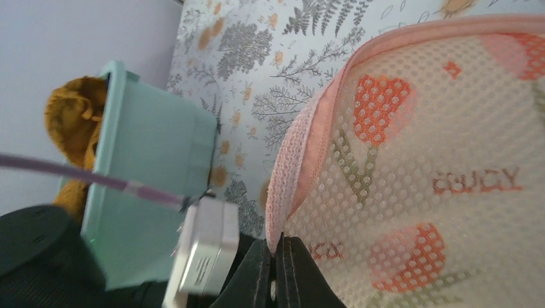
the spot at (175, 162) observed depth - 33.6 centimetres.
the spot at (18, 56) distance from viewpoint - 44.3 centimetres.
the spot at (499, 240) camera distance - 8.7 centimetres.
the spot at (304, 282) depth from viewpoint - 6.3 centimetres.
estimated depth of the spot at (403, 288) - 9.7 centimetres.
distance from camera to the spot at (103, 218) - 27.1 centimetres.
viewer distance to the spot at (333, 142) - 10.9 centimetres.
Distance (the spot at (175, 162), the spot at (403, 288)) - 29.4 centimetres.
